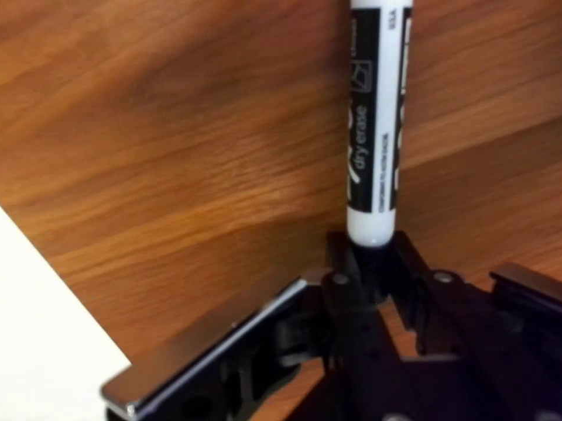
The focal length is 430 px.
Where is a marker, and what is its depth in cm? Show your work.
Pixel: (369, 156)
Endpoints: (349, 122), (401, 123)
Size in pixels = sqrt((401 - 349)**2 + (123 - 122)**2) = 52 px
Physical size ~ 1.6 cm
Distance = focal length * physical size / size in pixels = 430 * 1.6 / 52 = 13.2 cm
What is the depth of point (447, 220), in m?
0.177
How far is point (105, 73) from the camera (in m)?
0.147
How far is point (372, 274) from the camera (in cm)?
15.7
